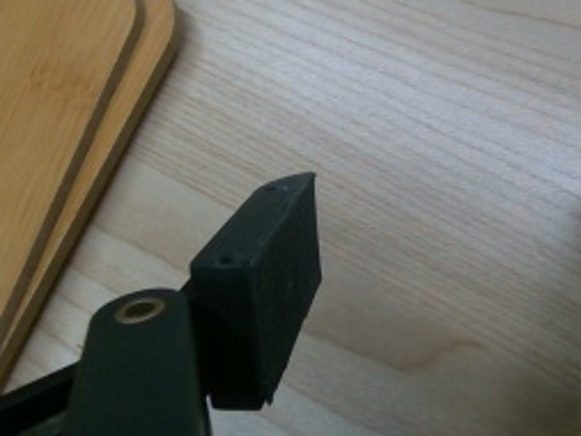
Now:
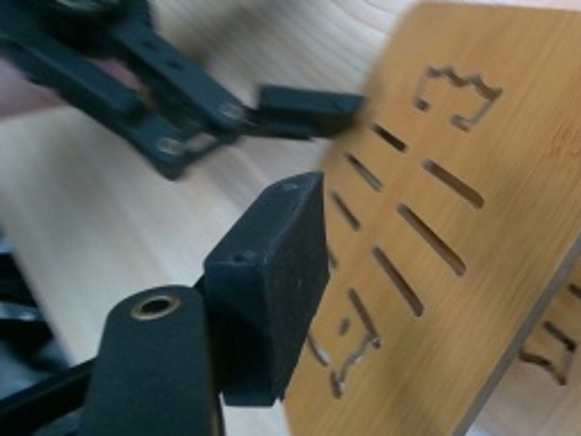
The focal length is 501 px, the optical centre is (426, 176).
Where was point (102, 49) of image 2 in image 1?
out of view
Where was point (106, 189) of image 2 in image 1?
out of view
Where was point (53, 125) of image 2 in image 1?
out of view
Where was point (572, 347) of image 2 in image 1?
out of view
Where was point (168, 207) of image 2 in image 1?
out of view
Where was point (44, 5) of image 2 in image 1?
out of view
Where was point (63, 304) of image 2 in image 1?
out of view
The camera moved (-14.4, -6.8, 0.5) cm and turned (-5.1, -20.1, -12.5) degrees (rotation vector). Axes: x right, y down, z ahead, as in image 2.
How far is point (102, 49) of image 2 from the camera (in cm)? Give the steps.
Match in image 1: out of view, so can't triangulate
Depth ≈ 17.3 cm
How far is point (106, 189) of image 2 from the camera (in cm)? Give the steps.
Match in image 1: out of view, so can't triangulate
Depth ≈ 27.3 cm
